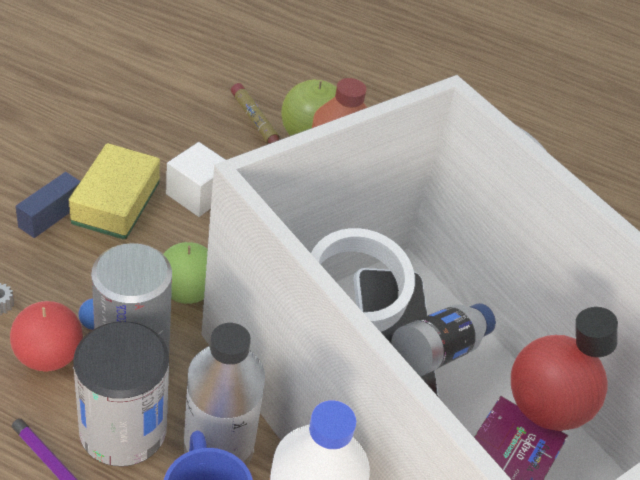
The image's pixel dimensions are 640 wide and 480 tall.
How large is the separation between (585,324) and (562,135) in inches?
19.65

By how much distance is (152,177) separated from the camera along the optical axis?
102.2cm

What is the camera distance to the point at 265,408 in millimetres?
860

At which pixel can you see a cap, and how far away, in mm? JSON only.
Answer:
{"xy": [596, 331], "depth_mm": 752}

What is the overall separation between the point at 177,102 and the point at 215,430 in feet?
1.645

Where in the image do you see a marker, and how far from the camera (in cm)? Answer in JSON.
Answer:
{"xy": [254, 113], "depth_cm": 113.5}

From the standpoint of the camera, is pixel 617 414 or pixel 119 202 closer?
pixel 617 414

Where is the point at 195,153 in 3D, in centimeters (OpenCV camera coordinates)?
(-13.1, -9.1, 102.6)

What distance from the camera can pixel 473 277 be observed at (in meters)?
0.960

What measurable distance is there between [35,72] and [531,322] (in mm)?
650

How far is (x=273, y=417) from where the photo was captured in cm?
85.3

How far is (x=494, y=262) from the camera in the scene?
36.40 inches

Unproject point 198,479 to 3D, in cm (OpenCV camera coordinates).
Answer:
(-9.4, 18.5, 75.0)

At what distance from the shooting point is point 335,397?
739 mm

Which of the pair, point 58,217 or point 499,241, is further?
point 58,217

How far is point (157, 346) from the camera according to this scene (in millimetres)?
774

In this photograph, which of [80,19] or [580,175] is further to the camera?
[80,19]

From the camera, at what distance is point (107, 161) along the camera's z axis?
1016 millimetres

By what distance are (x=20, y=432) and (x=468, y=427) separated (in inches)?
15.53
